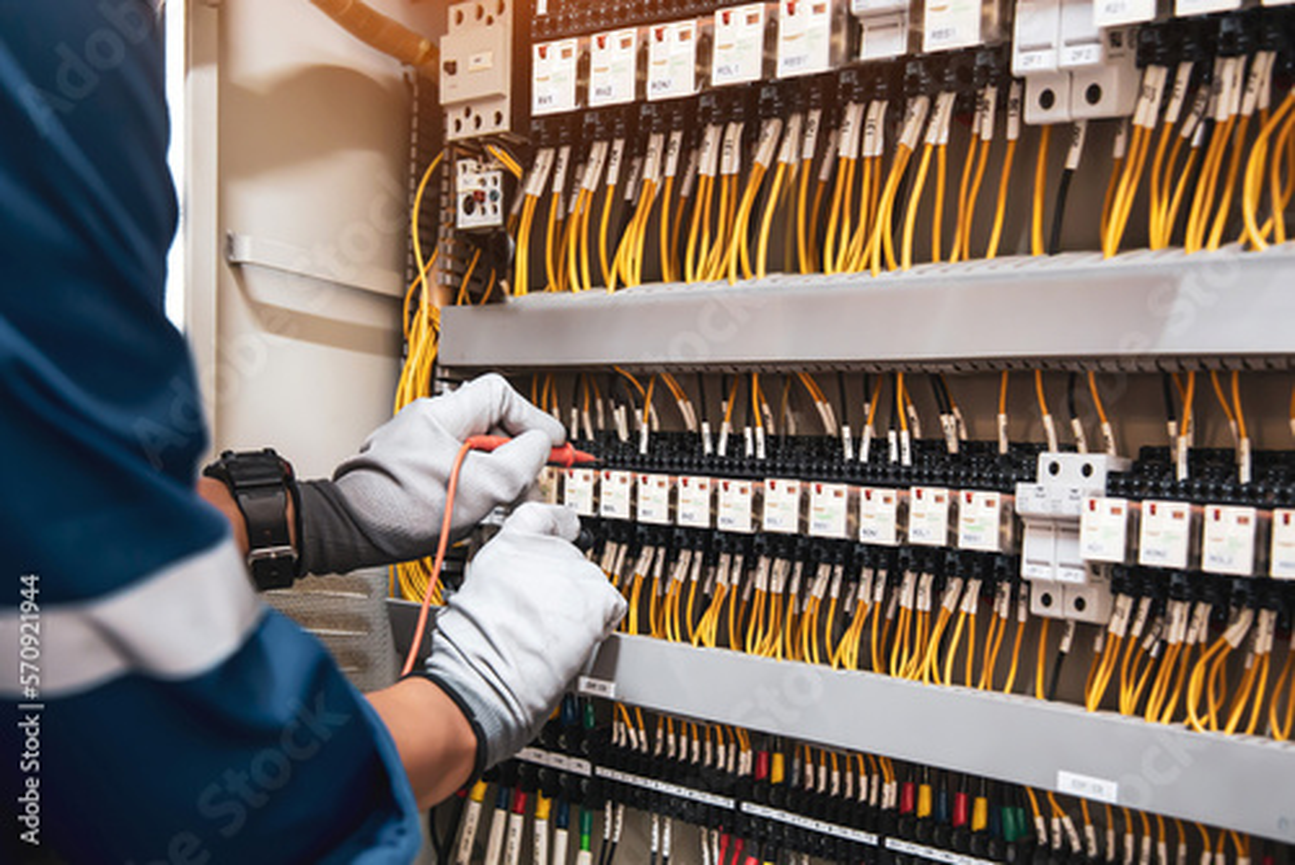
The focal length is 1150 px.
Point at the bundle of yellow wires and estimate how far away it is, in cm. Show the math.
Pixel: (420, 369)
Edges: (410, 596), (441, 156)
Apparent size = √((441 − 410)² + (596 − 156)²) = 441 px
Real size ≈ 33.2 cm
Depth = focal length × real size ÷ apparent size = 1150 × 33.2 ÷ 441 = 86.6 cm
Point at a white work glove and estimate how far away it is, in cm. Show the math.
Pixel: (420, 477)
Edges: (301, 550), (540, 410)
Apparent size = √((540 − 301)² + (550 − 410)²) = 277 px
Real size ≈ 15.5 cm
Depth = focal length × real size ÷ apparent size = 1150 × 15.5 ÷ 277 = 64.4 cm
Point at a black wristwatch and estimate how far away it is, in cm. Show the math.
Pixel: (262, 511)
Edges: (247, 451), (283, 586)
Apparent size = √((283 − 247)² + (586 − 451)²) = 140 px
Real size ≈ 7.4 cm
Depth = focal length × real size ÷ apparent size = 1150 × 7.4 ÷ 140 = 60.8 cm
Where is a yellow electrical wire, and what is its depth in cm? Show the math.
Pixel: (1228, 185)
Edges: (1213, 249), (1247, 115)
Apparent size = √((1247 − 1213)² + (249 − 115)²) = 138 px
Real size ≈ 7.6 cm
Depth = focal length × real size ÷ apparent size = 1150 × 7.6 ÷ 138 = 63.3 cm
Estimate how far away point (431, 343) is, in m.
0.869
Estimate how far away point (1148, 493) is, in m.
0.633
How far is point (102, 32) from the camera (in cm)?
32.0
